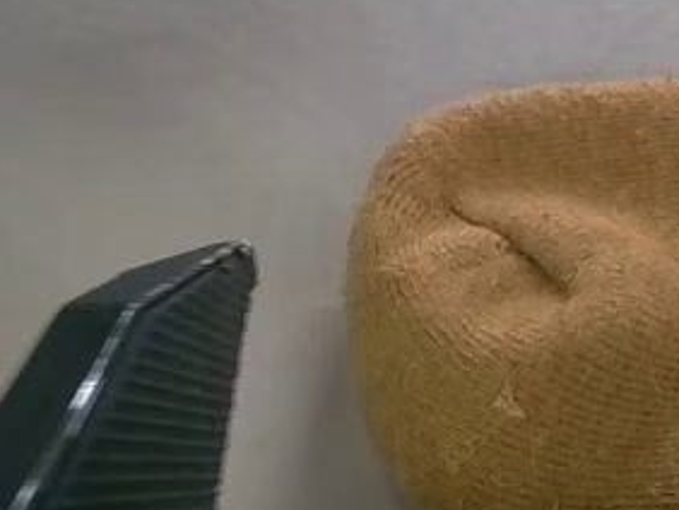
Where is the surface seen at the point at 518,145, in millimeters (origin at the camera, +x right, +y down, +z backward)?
(27, -16, -139)

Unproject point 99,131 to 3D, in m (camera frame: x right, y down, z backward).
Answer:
(-0.038, -0.020, -0.160)

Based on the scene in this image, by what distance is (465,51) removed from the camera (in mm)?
165

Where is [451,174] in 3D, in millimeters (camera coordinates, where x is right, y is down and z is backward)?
(16, -12, -136)

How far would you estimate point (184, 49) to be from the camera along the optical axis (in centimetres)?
17.0

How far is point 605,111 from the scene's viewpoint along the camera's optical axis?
5.58 inches

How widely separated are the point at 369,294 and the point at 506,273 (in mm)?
18

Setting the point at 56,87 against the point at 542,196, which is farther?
the point at 56,87

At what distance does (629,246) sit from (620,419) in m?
0.024

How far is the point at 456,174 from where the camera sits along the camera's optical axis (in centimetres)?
13.6

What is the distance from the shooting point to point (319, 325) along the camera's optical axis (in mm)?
134

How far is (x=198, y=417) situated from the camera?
0.088 meters

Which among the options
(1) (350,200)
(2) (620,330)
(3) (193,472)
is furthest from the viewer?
(1) (350,200)

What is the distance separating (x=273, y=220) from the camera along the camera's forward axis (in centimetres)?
14.6

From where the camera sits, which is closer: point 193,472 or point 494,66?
point 193,472

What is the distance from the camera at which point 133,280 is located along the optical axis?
88mm

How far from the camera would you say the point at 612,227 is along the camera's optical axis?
0.124m

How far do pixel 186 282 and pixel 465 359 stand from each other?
0.123 feet

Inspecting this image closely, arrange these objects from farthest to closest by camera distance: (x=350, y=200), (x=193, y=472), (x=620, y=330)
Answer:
1. (x=350, y=200)
2. (x=620, y=330)
3. (x=193, y=472)

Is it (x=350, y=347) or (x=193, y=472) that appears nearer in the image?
(x=193, y=472)

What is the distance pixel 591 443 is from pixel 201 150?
79mm

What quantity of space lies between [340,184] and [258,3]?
0.155ft

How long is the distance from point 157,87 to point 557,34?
70 mm
